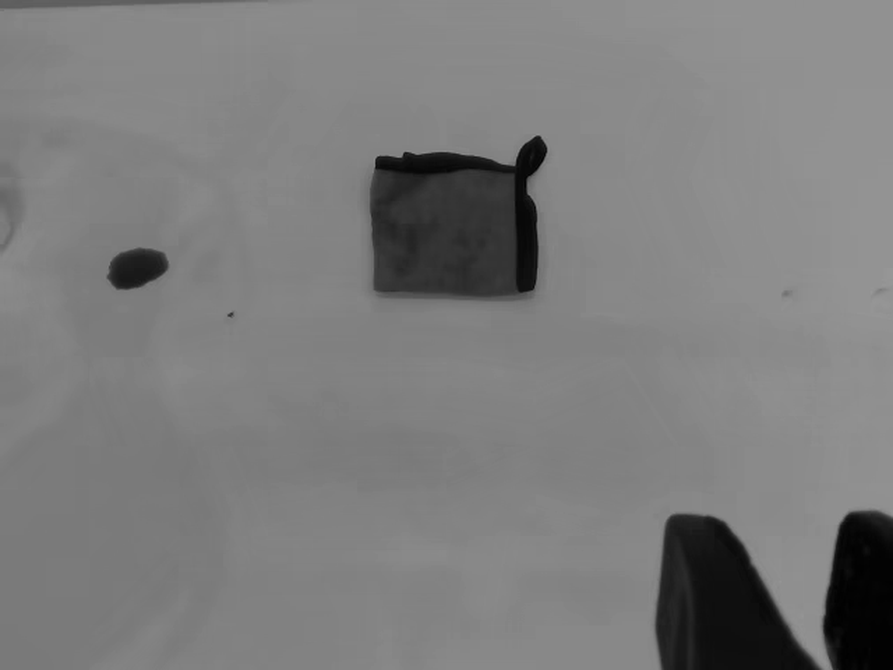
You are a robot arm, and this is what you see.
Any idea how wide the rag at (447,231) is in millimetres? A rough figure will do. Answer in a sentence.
The breadth of the rag at (447,231) is about 118 millimetres.

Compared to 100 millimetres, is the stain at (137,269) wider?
No

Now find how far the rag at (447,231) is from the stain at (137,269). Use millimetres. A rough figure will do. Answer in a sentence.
Measured point to point, the stain at (137,269) and the rag at (447,231) are 221 millimetres apart.

